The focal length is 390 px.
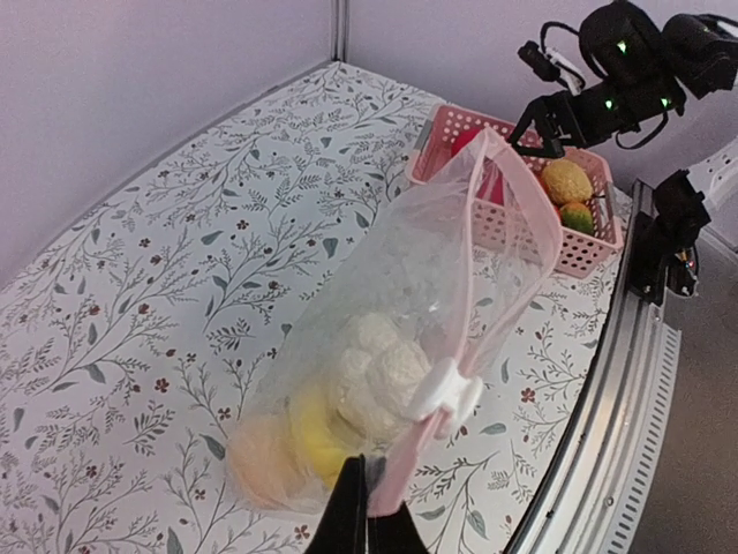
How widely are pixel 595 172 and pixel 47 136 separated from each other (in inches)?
32.56

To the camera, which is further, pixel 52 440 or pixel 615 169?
pixel 615 169

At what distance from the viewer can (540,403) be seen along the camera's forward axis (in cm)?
38.7

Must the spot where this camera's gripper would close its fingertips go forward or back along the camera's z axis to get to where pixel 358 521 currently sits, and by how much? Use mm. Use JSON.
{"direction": "back", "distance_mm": 27}

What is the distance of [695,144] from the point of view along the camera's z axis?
0.53 meters

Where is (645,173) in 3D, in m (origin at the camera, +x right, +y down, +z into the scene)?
(0.562, -0.196, 0.639)

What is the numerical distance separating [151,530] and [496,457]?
349 millimetres

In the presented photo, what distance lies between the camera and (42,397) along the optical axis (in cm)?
34.0

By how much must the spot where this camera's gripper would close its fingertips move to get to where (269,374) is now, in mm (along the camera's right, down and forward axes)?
(-96, 50, 280)

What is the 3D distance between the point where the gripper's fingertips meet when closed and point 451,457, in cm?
30.0

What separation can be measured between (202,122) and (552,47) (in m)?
0.66

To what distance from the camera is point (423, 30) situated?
0.72 meters

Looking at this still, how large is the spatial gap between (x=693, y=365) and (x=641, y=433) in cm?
16.0

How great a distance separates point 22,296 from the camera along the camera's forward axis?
415 millimetres

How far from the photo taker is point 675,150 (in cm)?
56.8

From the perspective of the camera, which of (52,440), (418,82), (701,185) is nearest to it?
(52,440)

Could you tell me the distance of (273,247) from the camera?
0.49m

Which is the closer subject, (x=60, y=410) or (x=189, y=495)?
(x=189, y=495)

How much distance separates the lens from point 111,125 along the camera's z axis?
1.616 ft

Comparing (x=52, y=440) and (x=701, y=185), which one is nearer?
(x=52, y=440)

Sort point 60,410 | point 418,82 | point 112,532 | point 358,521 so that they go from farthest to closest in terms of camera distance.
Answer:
1. point 418,82
2. point 60,410
3. point 112,532
4. point 358,521

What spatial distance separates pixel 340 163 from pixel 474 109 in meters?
0.38

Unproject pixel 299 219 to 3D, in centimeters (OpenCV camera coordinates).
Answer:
(-8.9, -6.9, 52.0)

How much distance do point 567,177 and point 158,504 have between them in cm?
66.0

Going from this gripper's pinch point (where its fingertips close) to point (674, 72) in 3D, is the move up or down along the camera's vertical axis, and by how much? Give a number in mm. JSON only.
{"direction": "up", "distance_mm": 245}

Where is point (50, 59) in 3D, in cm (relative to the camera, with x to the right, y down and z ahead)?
(-41.9, -28.1, 35.2)

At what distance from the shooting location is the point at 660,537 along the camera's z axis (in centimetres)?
28.5
